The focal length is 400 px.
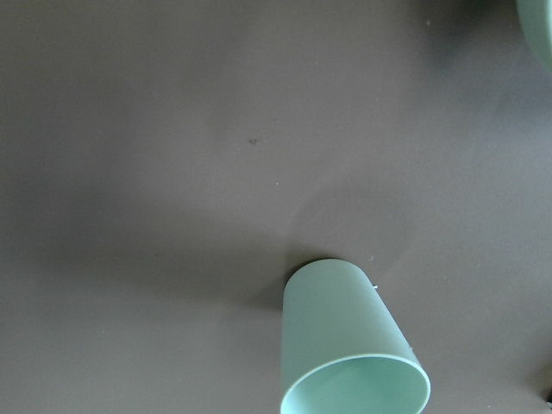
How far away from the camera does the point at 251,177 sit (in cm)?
22.3

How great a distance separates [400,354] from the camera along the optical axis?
184 mm

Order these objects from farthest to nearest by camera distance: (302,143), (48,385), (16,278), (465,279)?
(48,385) > (465,279) > (16,278) > (302,143)

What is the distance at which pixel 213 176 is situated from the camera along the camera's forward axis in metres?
0.221

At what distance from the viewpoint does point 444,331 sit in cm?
30.4

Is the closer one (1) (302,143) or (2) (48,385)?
(1) (302,143)

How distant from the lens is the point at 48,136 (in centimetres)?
20.2

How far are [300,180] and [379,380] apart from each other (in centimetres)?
12.6

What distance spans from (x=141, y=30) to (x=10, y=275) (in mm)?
171

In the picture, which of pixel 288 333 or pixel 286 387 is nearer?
pixel 286 387

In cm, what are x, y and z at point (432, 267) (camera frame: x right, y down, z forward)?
(10.5, 4.2, 26.9)

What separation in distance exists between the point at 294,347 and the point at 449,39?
17.1 centimetres

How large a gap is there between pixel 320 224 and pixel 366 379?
0.097 m

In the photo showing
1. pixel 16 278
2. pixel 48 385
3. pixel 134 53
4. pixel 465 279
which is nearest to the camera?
pixel 134 53

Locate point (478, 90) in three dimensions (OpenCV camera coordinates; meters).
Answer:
(0.105, -0.060, 0.208)

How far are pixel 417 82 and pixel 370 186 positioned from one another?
0.203 ft

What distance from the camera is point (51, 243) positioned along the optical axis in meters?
0.235

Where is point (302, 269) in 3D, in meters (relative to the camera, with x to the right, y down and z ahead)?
(0.016, 0.041, 0.254)

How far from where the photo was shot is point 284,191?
230 millimetres

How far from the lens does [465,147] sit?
22.4cm

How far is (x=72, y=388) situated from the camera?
0.303m

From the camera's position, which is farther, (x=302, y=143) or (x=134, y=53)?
(x=302, y=143)

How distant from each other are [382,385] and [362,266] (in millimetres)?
72
